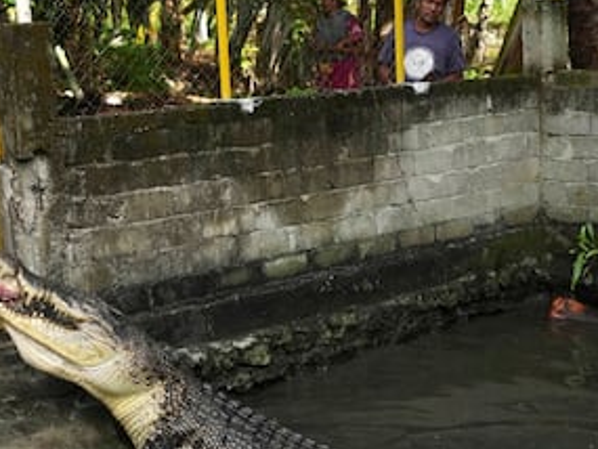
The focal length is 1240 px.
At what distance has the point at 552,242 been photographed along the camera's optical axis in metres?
10.1

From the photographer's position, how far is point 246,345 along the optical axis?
26.4 feet

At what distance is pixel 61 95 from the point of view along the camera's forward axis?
321 inches

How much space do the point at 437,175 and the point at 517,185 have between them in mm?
989

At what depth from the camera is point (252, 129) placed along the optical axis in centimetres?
814

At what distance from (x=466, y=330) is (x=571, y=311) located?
97 centimetres

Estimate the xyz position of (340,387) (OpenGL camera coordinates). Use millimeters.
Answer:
(277, -1074, -8183)

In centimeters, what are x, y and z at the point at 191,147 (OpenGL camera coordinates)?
(-66, 48, -781)

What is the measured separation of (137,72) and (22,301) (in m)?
2.80

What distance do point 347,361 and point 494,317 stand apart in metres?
1.55

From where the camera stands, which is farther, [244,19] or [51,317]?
[244,19]

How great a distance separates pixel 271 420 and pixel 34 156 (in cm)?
198

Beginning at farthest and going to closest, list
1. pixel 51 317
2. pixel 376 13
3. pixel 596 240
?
pixel 376 13 > pixel 596 240 > pixel 51 317

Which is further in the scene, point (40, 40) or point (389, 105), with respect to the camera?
point (389, 105)

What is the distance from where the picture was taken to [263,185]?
8261mm

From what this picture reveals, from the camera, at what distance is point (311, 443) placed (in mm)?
6672

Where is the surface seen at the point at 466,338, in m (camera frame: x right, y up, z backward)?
(1.24, -0.84, -9.12)

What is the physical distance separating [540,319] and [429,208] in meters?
1.24

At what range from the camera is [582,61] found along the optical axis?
10.5 metres

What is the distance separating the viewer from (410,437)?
7.23 m

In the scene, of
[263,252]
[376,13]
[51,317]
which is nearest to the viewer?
[51,317]

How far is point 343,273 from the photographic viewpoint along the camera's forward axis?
8.77m
